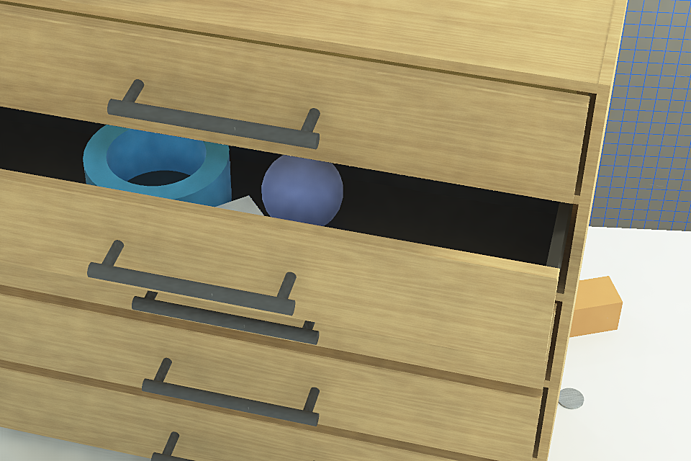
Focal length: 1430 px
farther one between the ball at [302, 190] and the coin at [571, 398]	the coin
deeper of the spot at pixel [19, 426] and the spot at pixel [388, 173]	the spot at pixel [19, 426]
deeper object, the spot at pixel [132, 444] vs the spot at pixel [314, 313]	the spot at pixel [132, 444]
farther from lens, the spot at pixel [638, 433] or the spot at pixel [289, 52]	the spot at pixel [638, 433]
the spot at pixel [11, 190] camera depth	101.5 cm
